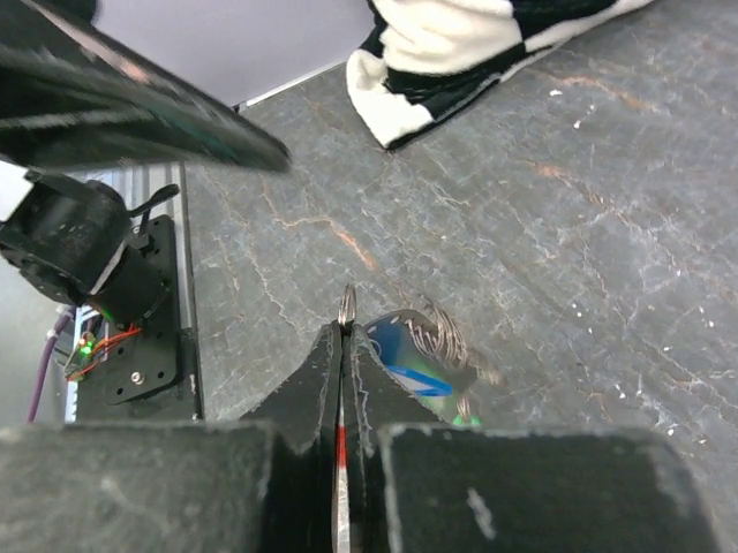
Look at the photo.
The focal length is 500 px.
From the viewpoint of this photo, the spot at [14, 249] is 332 mm away.
In this photo, of the spot at [152, 115] and the spot at [522, 310], the more distant one is the spot at [522, 310].
The vector from the spot at [352, 192] to the spot at [522, 310] has a length of 195 mm.
The straight-line distance between the spot at [279, 130] and the spot at [46, 205] is 268 mm.
Taking the spot at [46, 205] as the reference, the spot at [352, 192] is farther away by 125 mm.
Of the spot at [279, 130] and the spot at [589, 129], the one with the larger depth is the spot at [279, 130].
